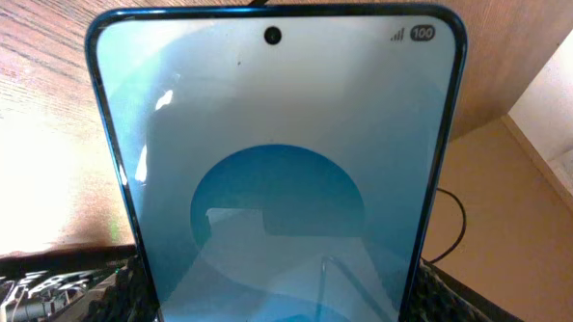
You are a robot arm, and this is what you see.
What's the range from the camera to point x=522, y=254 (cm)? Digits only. 73.1
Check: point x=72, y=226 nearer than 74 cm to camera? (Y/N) Y
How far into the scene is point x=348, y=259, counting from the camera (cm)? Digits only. 8.4
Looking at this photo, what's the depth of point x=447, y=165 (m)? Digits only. 0.844
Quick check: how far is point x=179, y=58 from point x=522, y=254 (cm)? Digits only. 91.2
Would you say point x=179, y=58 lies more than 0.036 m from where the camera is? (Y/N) Y
